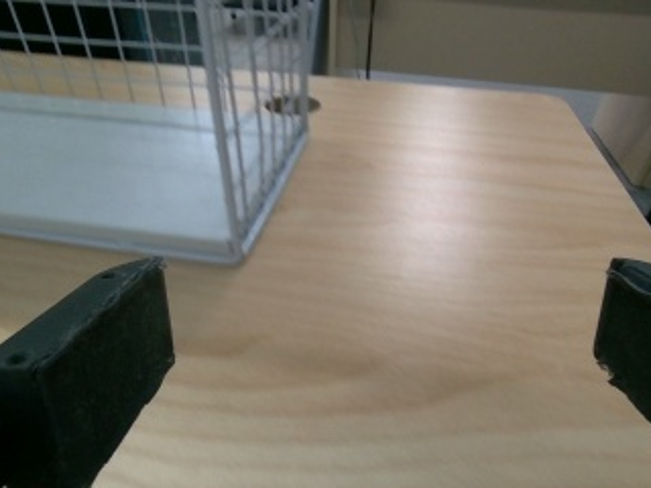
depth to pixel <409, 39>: 157.3 centimeters
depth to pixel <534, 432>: 15.0 centimeters
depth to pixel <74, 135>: 32.4 centimeters
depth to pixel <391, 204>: 26.6 centimeters
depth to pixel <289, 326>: 19.0 centimeters
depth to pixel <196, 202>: 25.4 centimeters
